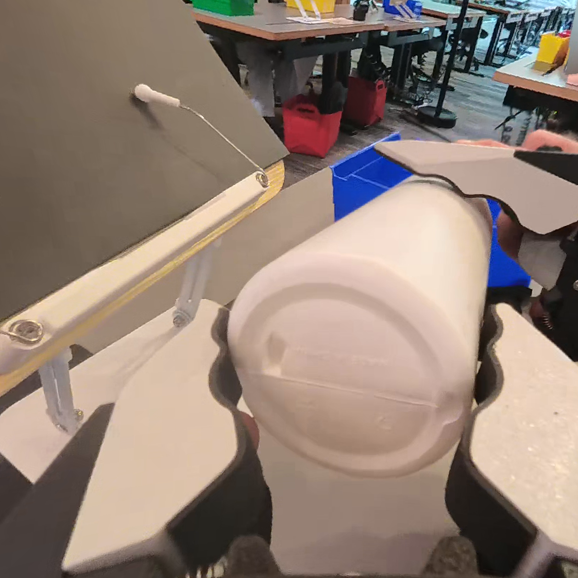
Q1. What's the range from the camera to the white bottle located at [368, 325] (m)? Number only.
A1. 0.092

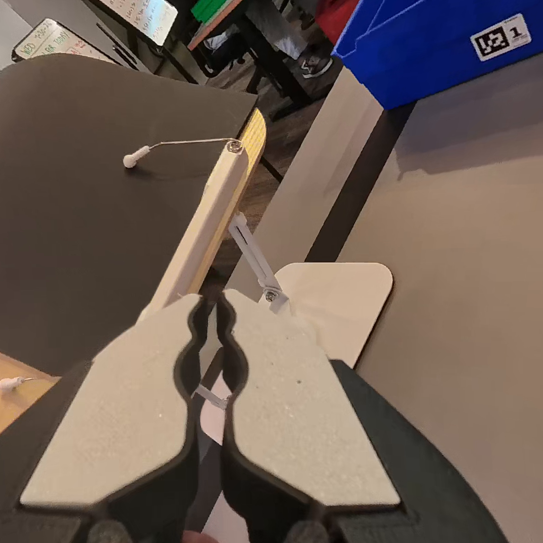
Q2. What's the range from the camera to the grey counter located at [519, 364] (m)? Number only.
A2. 0.265

